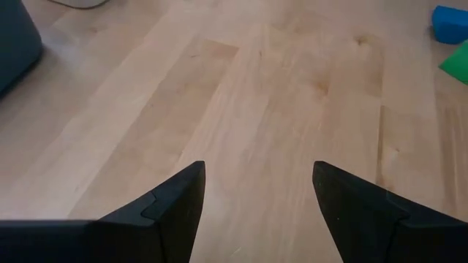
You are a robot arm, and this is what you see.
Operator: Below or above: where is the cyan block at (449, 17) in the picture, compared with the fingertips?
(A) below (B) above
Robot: B
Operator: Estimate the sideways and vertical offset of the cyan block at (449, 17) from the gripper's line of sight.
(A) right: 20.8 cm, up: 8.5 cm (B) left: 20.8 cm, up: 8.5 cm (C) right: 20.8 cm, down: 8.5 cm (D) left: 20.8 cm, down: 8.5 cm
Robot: A
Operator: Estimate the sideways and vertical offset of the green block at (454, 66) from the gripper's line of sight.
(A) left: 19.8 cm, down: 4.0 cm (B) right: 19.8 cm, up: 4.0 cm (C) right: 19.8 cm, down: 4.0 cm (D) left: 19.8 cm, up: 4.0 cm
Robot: B
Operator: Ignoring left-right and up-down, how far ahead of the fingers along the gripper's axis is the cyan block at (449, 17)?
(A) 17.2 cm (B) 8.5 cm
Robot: A
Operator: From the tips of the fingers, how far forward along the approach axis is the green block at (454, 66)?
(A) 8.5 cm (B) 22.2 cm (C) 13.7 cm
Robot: C
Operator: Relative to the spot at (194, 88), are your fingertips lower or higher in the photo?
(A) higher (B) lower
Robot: B
